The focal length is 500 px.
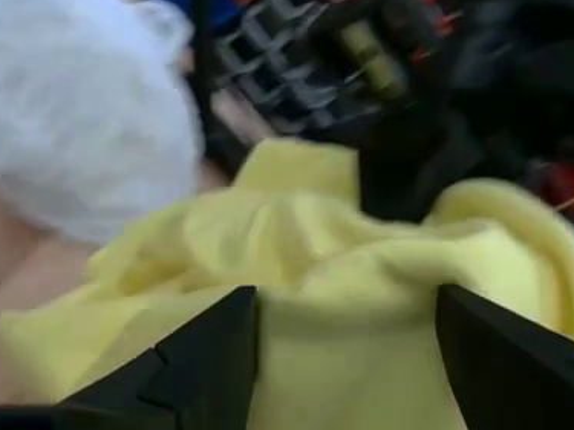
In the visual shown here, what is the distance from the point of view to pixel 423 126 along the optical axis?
0.703 feet

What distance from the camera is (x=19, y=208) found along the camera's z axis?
33.2 centimetres

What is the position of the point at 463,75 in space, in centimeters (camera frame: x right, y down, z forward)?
(8.3, -6.5, 23.1)

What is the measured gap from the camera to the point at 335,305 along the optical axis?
0.11 meters

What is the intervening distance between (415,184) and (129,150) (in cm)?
21.3

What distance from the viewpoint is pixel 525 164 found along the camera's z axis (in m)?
0.24

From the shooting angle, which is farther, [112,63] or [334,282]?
[112,63]

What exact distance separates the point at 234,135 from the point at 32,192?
0.31 meters

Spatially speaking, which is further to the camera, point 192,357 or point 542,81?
point 542,81

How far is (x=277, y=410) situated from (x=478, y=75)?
0.615 ft

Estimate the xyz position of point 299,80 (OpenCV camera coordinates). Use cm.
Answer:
(5.3, -57.6, 212.4)

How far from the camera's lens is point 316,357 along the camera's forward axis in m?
0.11

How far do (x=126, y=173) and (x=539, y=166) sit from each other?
262 millimetres

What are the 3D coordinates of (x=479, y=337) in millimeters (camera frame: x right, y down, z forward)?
(33, 21, 84)

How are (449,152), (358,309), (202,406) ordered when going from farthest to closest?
(449,152) → (358,309) → (202,406)

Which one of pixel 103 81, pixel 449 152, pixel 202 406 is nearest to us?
pixel 202 406

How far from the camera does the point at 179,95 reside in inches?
15.30

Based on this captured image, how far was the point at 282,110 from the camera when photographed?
2.19 m

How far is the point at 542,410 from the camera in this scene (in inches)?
2.63

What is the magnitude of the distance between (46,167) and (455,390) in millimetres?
283

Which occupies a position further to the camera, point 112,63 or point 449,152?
point 112,63

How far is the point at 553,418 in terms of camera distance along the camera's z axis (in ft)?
0.21

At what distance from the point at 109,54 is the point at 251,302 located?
27.2 cm
